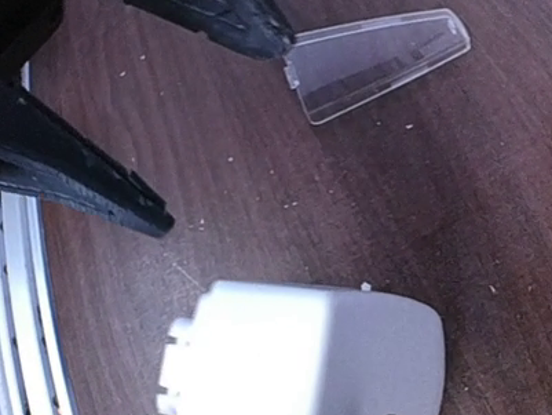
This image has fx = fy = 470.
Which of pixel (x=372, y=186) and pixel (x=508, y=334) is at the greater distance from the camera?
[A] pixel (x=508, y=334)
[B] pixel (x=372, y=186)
B

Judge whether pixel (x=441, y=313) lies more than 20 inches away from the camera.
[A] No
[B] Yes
A

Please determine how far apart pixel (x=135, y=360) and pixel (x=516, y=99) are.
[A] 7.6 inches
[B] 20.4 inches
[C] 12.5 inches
C

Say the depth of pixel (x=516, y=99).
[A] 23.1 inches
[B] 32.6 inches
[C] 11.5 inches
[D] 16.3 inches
C

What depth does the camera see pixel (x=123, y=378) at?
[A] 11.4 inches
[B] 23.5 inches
A

